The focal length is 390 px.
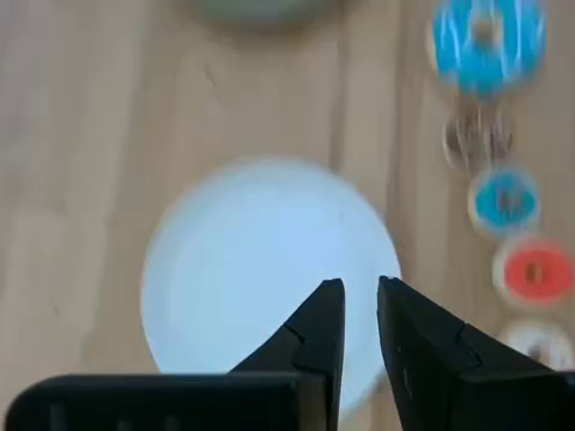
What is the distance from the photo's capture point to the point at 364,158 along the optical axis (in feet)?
1.002

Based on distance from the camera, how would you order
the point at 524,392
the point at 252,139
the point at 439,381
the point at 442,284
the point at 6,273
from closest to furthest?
the point at 524,392
the point at 439,381
the point at 442,284
the point at 252,139
the point at 6,273

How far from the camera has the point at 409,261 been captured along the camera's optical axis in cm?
28.5

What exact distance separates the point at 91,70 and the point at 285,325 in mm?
387

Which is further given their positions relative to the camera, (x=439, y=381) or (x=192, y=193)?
(x=192, y=193)

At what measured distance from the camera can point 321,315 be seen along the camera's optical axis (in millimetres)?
79

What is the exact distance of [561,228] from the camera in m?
0.265

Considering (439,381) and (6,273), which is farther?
(6,273)

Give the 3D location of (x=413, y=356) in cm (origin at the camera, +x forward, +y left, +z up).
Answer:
(7.4, -2.5, -2.8)

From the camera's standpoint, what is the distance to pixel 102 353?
331 millimetres

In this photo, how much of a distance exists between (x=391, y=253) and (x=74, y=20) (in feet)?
1.220

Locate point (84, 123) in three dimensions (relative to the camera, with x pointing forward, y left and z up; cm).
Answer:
(37.1, 18.5, 8.4)

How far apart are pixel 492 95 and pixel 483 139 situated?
4.6cm

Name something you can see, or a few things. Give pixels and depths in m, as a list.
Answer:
- plate (259, 263): 0.297 m

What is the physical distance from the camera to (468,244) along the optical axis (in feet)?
0.910

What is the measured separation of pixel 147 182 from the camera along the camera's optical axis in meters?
0.346

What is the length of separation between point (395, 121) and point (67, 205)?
11.61 inches

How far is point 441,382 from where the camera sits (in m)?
0.061
